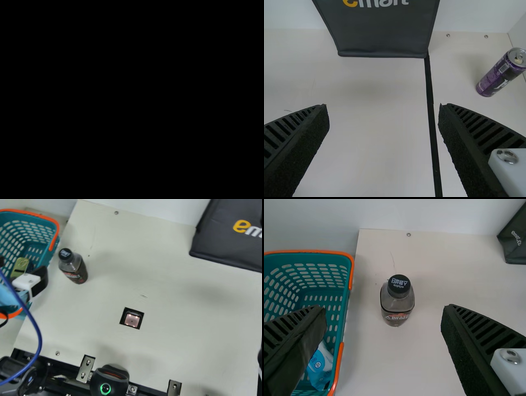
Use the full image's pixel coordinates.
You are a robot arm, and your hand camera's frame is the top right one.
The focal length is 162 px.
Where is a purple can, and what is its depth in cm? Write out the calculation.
Pixel: (501, 74)
Opposite edges: (495, 63), (509, 81)
Apparent size = sqrt((509 - 495)^2 + (81 - 63)^2) = 23 px
Physical size: about 5.6 cm
Distance = focal length * physical size / apparent size = 162 * 5.6 / 23 = 39.4 cm
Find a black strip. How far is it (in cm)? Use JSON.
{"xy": [430, 103], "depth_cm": 47.2}
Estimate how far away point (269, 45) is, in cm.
55.7
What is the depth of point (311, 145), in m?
0.088
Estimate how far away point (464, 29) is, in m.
0.593
